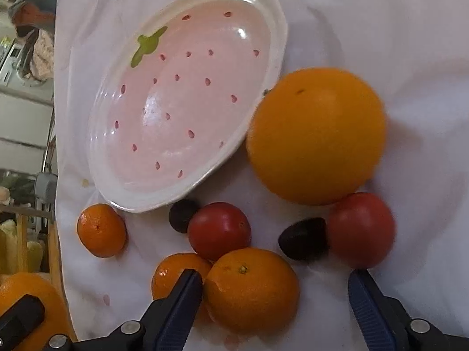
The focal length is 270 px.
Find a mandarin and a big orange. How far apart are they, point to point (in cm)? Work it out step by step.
Mandarin: pixel (252, 289), depth ≈ 10.8 cm
Big orange: pixel (314, 135), depth ≈ 9.3 cm
Difference in the image plane ≈ 6.4 cm
Depth difference = 10.8 − 9.3 = 1.5 cm
Distance = √(difference in the image plane² + depth difference²) = √(6.4² + 1.5²) = 6.6 cm
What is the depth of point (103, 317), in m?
0.18
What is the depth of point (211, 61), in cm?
18.9
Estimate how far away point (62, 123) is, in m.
0.29
